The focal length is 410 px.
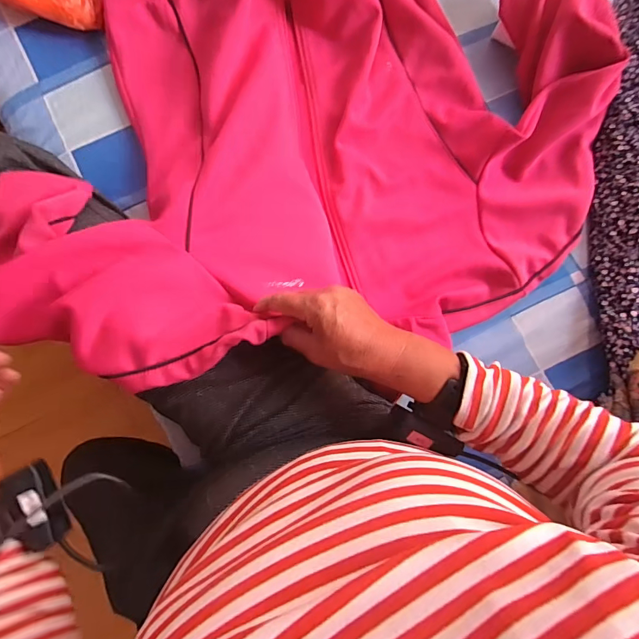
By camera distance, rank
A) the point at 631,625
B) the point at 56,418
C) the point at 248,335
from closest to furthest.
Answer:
the point at 631,625 → the point at 248,335 → the point at 56,418

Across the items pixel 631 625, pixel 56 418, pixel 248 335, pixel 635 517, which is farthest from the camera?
pixel 56 418

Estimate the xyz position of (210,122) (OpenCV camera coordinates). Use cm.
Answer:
(-14.0, -25.2, 52.4)

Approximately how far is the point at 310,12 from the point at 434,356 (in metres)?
0.52

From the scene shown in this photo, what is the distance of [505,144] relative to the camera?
1.835 feet

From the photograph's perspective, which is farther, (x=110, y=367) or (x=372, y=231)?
(x=372, y=231)

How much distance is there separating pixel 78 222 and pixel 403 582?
489mm

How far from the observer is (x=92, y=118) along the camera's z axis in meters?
0.56

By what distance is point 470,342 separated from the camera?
58.4 centimetres

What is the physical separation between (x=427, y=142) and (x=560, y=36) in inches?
8.05

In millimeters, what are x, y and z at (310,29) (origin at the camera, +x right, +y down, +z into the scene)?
(-13, -419, 592)

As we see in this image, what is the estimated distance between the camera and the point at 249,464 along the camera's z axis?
38.8 centimetres

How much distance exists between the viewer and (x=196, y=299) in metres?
0.43

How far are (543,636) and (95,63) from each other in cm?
74.1

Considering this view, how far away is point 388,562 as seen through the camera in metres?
0.21

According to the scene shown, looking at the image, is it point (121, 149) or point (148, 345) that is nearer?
point (148, 345)

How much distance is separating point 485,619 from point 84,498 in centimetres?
54.1

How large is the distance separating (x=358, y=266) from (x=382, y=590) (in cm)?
42.3

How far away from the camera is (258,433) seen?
0.41m

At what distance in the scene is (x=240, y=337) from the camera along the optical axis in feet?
1.25

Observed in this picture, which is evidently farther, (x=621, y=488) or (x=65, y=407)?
(x=65, y=407)

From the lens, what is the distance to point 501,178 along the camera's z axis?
0.59 m

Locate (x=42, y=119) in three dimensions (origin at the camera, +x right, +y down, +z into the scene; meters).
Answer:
(-0.379, -0.274, 0.560)
